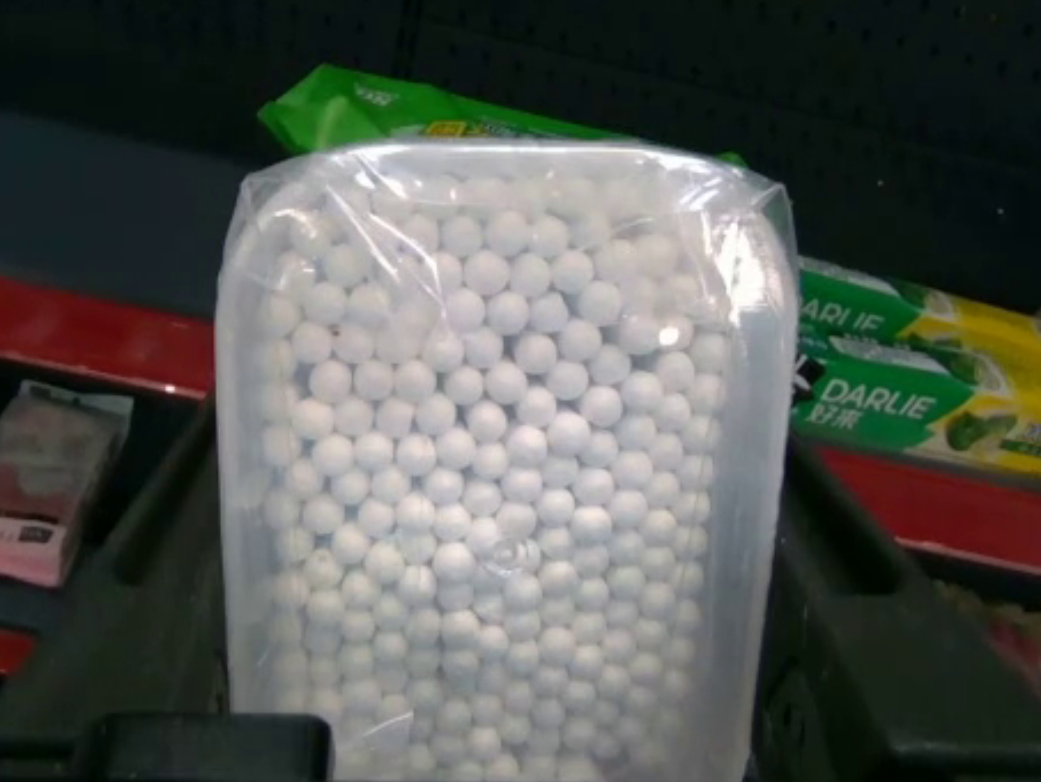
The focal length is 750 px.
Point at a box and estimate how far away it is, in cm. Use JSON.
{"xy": [966, 405], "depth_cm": 36.6}
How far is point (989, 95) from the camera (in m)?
0.546
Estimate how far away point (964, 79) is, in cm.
54.0
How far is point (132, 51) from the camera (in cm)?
58.2
